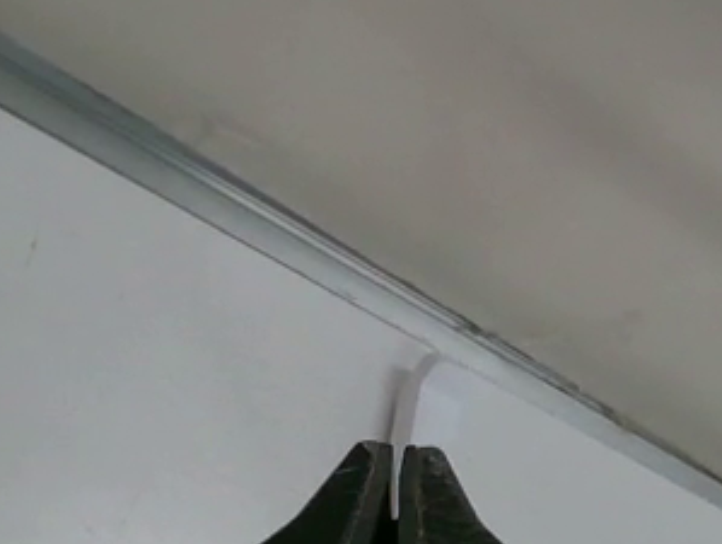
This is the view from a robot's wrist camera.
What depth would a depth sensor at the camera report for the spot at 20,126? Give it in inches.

18.5 inches

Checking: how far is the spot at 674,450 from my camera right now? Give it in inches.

24.5 inches

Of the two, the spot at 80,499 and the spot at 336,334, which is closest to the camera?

the spot at 80,499

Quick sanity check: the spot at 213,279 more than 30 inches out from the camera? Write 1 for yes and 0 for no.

0

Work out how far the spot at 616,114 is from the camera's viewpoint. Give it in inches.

17.7 inches

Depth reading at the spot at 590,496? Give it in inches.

21.9 inches

